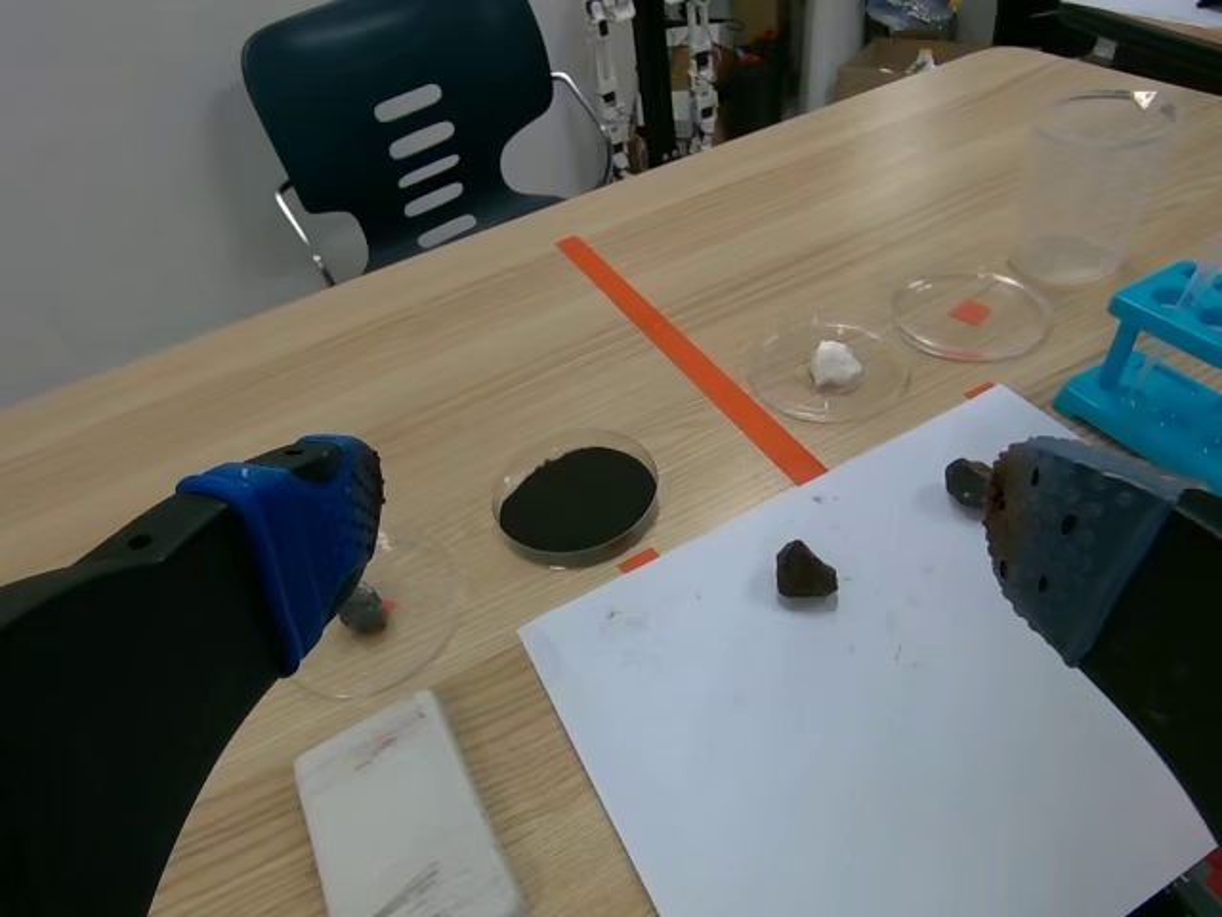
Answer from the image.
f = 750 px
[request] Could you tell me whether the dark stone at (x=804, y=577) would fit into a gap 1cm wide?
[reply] No.
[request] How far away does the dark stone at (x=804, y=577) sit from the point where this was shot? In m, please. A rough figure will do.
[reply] Roughly 0.33m from the viewpoint.
